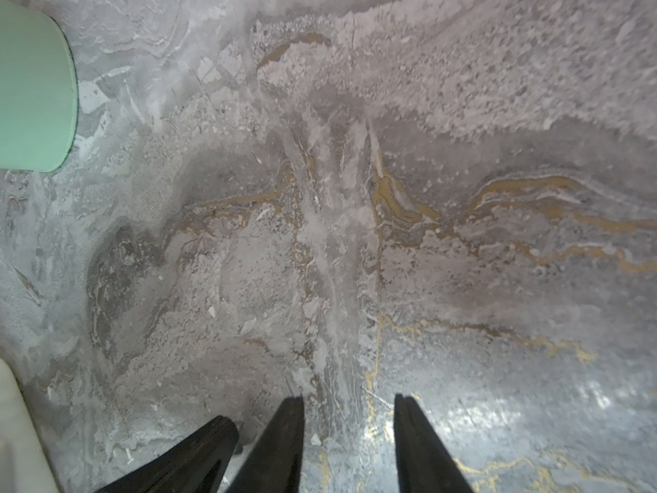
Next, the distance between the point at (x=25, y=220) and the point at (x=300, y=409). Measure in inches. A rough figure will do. 12 inches
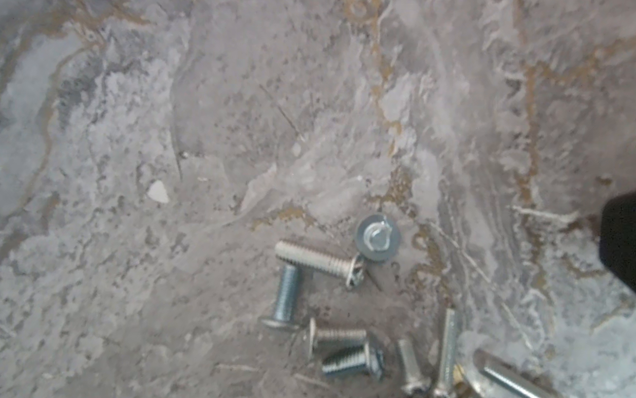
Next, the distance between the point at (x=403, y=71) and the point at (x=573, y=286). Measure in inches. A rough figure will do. 3 inches
